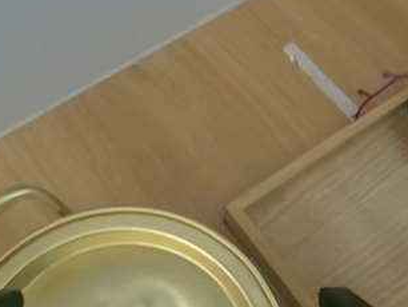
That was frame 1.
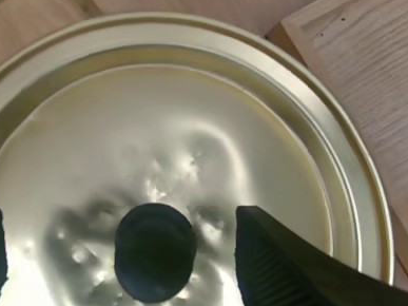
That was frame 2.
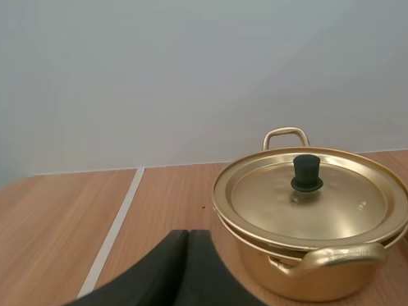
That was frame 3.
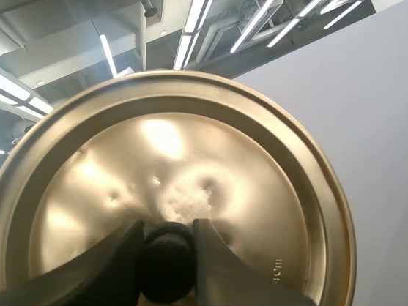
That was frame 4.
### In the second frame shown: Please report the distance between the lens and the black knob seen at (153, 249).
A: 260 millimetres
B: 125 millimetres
B: 125 millimetres

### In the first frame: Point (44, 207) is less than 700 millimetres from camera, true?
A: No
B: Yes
B: Yes

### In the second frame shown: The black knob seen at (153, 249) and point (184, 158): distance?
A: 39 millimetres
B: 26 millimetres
A: 39 millimetres

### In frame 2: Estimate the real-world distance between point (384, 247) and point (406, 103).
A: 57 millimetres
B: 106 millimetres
B: 106 millimetres

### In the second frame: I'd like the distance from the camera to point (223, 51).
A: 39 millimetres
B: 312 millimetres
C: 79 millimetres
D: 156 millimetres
D: 156 millimetres

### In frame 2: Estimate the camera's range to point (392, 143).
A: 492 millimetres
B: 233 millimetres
B: 233 millimetres

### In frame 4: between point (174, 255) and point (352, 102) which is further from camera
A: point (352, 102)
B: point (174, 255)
A: point (352, 102)

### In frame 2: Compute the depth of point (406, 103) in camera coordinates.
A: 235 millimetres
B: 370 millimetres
A: 235 millimetres

